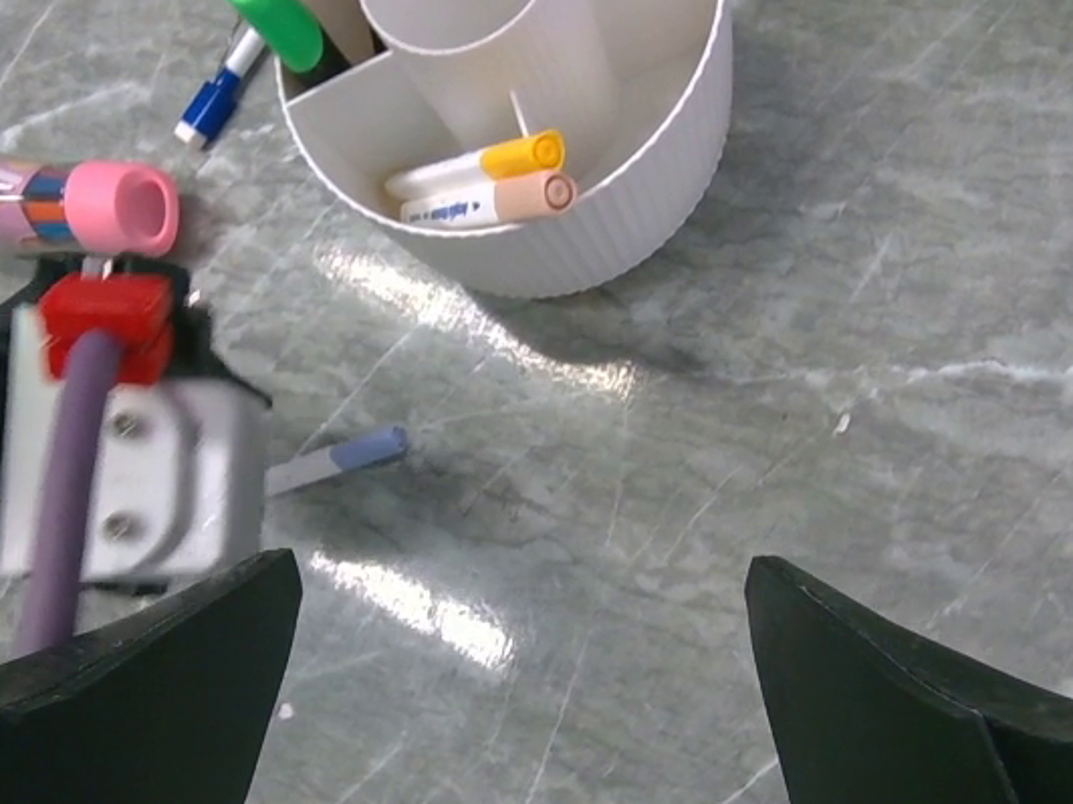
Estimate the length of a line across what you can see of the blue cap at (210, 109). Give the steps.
True size: about 3.9 cm
Endpoints: (189, 142), (234, 75)
Apparent size = sqrt((234 - 189)^2 + (142 - 75)^2) = 81 px
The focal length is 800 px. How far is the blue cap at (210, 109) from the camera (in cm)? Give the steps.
Distance = focal length * true size / apparent size = 800 * 3.9 / 81 = 38.5 cm
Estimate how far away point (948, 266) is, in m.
0.292
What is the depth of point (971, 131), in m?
0.294
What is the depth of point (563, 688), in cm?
31.7
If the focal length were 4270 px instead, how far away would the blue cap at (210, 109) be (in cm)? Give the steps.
Distance = focal length * true size / apparent size = 4270 * 3.9 / 81 = 205.6 cm
